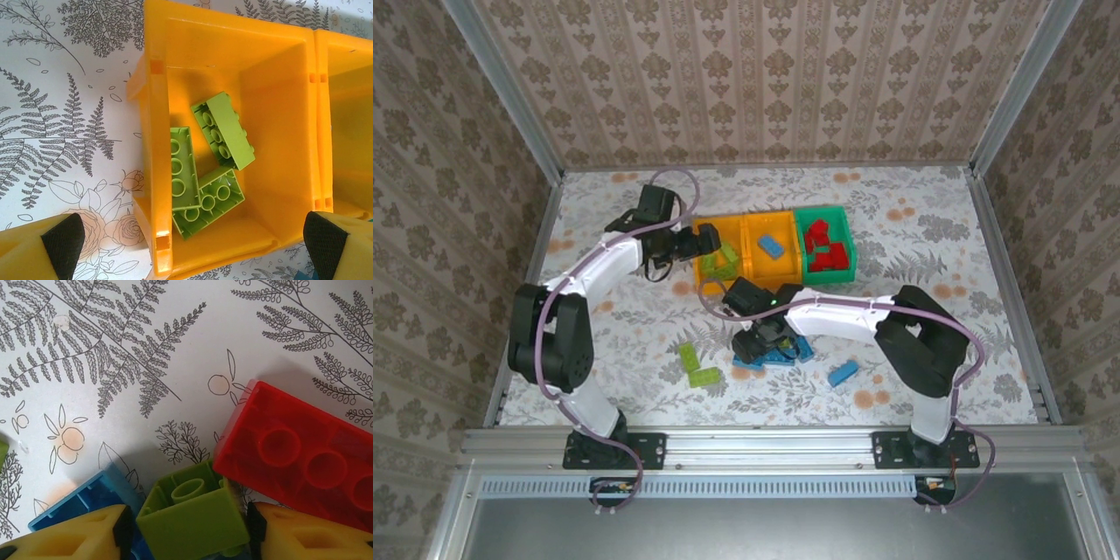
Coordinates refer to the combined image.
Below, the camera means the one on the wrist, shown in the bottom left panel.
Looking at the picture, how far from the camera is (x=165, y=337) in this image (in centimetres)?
10.0

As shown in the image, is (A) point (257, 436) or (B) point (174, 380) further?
(B) point (174, 380)

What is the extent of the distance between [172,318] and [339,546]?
0.089 m

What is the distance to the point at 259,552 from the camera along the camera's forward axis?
81 millimetres

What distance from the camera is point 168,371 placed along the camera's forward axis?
102 millimetres

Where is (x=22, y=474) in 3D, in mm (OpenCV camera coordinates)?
(-76, 26, 119)

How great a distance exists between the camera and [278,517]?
3.04 inches

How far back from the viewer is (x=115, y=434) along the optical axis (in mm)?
110

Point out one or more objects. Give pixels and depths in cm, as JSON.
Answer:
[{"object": "blue brick", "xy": [85, 499], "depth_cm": 9.3}, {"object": "red brick", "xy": [317, 463], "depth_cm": 8.1}, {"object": "counter", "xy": [138, 357], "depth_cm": 10.2}]

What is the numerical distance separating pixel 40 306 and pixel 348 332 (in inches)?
4.68

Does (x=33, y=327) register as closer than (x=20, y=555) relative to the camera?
No

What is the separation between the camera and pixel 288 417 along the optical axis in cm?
7.9

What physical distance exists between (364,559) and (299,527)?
0.053 ft

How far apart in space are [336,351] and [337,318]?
12mm

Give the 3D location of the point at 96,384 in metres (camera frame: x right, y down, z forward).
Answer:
(-0.037, -0.015, 0.107)

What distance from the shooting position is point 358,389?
95 mm

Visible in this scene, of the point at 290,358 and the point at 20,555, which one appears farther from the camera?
the point at 290,358

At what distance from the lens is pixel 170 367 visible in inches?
4.01
